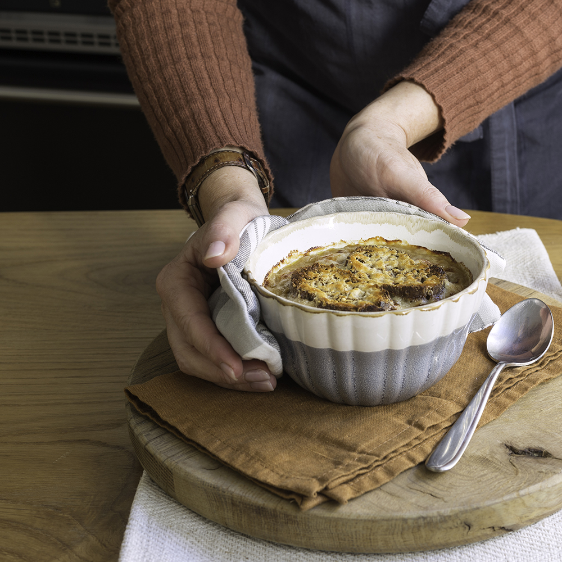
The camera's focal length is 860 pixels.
**Question:** Find the true width of the fluted ceramic bowl at (x=373, y=335).
a) 0.242 m
b) 0.029 m
c) 0.059 m
d) 0.120 m
**Answer:** d)

**Question:** When you look at this photo, can you tell me which of the two, the metal spoon at (x=507, y=350) or the fluted ceramic bowl at (x=373, y=335), is positioned farther away from the camera that took it?
a) the fluted ceramic bowl
b) the metal spoon
**Answer:** b)

